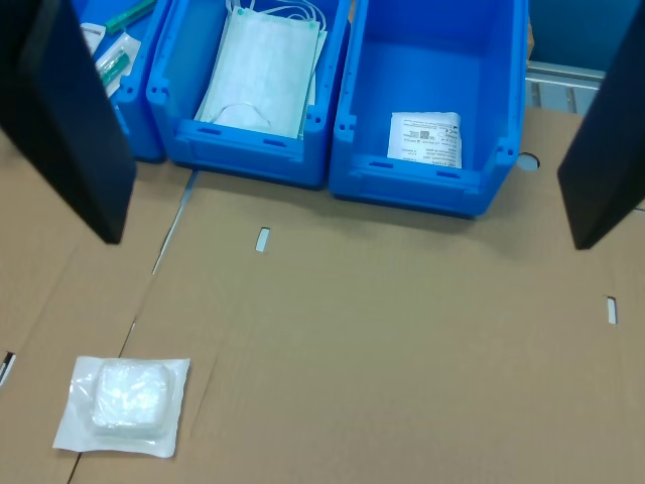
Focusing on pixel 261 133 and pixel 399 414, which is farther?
pixel 261 133

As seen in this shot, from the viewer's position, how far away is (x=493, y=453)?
0.471 meters

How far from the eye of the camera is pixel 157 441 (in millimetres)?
453

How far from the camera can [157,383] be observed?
0.454m

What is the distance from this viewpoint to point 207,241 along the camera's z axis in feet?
1.844

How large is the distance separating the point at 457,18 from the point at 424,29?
3.7 cm

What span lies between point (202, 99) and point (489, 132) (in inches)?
11.18

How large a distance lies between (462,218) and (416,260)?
0.229 feet

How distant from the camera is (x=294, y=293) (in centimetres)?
53.7

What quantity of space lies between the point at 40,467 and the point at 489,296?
14.84 inches

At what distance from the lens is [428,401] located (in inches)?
19.27

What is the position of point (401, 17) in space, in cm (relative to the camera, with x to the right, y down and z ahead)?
(8.1, -23.8, 66.7)

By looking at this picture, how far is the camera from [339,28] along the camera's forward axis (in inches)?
21.48

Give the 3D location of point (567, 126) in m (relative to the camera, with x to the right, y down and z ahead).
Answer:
(0.262, -0.124, 0.678)

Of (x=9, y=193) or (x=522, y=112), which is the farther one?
(x=9, y=193)

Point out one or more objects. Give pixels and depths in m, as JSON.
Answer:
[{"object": "packet", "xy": [124, 404], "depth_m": 0.444}]

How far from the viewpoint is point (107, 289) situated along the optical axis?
52.7cm

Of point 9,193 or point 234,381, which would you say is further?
point 9,193
